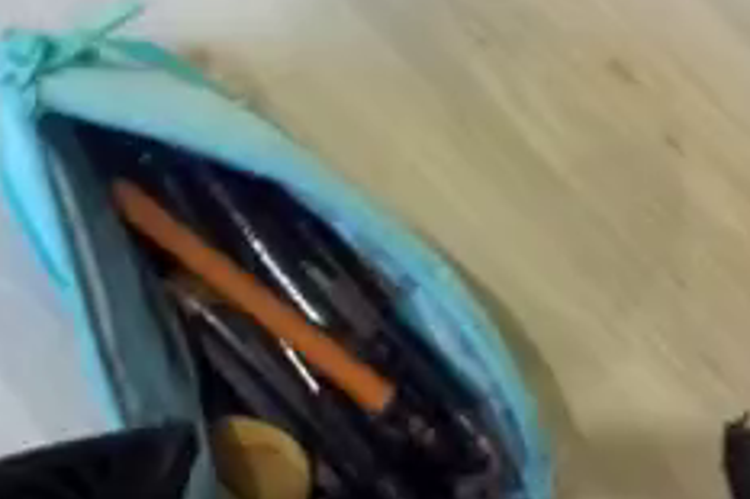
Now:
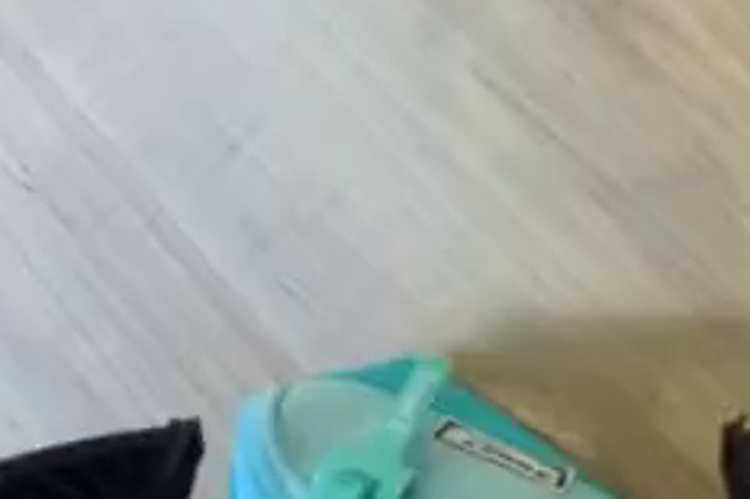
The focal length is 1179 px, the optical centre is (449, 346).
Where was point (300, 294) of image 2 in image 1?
[73, 1]
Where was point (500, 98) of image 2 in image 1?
out of view
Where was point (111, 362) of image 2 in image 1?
out of view
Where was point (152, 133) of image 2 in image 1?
out of view
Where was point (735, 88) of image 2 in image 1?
out of view
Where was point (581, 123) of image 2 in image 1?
out of view
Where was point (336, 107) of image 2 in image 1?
out of view
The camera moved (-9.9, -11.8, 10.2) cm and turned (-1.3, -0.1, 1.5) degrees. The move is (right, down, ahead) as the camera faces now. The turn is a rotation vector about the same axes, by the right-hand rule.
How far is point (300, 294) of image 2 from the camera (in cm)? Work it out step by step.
Same point in image 1: (73, 1)
Lens distortion: small
Without the rotation = (73, 1) rotated by (1.3, 0.1, -1.5) degrees = (63, -18)
Disparity in y = -18 - 294 = -312 px
Pixels from centre = -18 - 346 = -364 px
Depth = (focal length * move down - pixels from centre * move ahead) / disparity = (1179 * (-11.8) - (-364) * 10.2) / (-312) = (-13912.2 - (-3712.8)) / (-312) = -10199.4 / (-312) = 32.7 cm
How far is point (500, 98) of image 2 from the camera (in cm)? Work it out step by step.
Same point in image 1: out of view, so can't triangulate
Depth by eye ~ 32.3 cm
